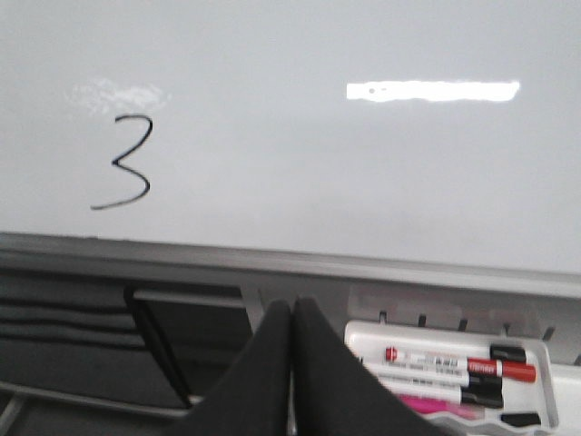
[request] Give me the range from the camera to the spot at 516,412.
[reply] 42.1 cm
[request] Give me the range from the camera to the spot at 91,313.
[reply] 55.4 cm
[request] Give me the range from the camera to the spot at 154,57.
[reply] 36.7 cm
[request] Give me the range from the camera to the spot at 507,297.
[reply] 35.3 cm
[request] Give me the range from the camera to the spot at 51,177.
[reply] 41.3 cm
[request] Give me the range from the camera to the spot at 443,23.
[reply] 31.3 cm
